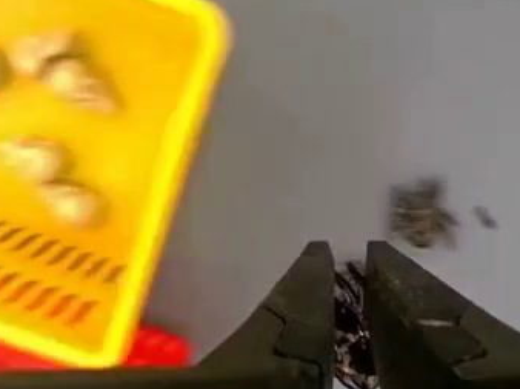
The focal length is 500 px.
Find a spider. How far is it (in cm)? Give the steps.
Location: (420, 222)
Edges: (418, 183), (427, 248)
Apparent size = √((427 − 418)² + (248 − 183)²) = 66 px
Real size ≈ 2.6 cm
Depth = focal length × real size ÷ apparent size = 500 × 2.6 ÷ 66 = 19.7 cm
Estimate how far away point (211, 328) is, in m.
0.209
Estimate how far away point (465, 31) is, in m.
0.183
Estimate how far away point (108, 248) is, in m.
0.199
